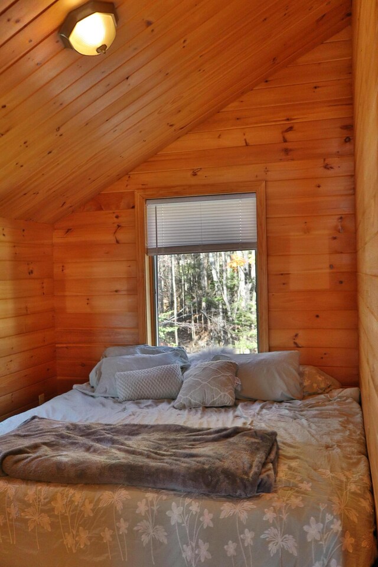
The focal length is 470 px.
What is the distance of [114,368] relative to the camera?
10.6ft

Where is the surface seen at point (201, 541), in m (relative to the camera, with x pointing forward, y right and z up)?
(1.71, 0.05, -0.94)

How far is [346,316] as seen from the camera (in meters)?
3.27

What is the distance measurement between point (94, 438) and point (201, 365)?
1.02 meters

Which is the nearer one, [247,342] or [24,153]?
[24,153]

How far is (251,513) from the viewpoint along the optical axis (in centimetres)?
170

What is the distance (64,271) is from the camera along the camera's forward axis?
3777 mm

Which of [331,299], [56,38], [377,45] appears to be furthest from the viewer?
[331,299]

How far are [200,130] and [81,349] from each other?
1.93 metres

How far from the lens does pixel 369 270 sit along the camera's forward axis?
1.76 m

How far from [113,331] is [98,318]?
0.16 m

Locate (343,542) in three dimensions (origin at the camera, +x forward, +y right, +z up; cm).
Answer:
(163, 54, -90)

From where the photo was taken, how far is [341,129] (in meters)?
3.26

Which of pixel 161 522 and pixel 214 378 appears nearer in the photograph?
pixel 161 522

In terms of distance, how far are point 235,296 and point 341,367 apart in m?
0.90

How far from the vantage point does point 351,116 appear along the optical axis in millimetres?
3248

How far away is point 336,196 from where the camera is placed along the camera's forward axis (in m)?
3.27

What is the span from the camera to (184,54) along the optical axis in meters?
2.53

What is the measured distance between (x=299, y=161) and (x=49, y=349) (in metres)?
2.37

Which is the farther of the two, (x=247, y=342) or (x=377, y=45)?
(x=247, y=342)

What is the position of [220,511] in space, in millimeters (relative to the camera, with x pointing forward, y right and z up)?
(1722, 114, -834)

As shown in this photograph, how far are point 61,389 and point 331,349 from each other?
2.12 metres

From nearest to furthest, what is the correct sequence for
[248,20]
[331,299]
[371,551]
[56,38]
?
[371,551] < [56,38] < [248,20] < [331,299]
